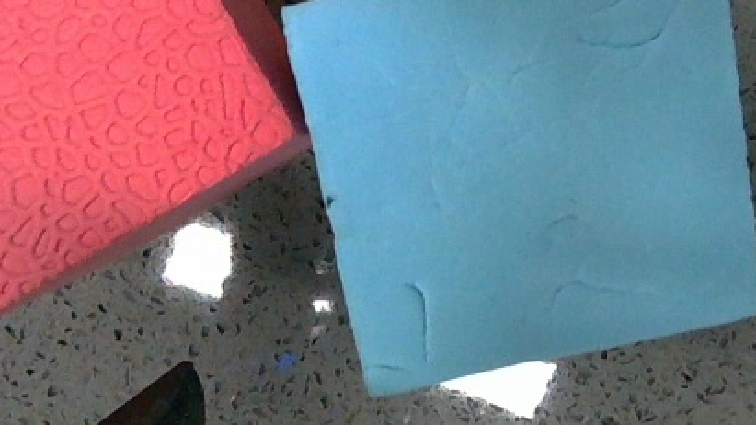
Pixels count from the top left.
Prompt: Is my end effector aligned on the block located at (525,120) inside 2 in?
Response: yes

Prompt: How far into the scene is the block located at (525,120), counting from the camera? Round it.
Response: 4 in

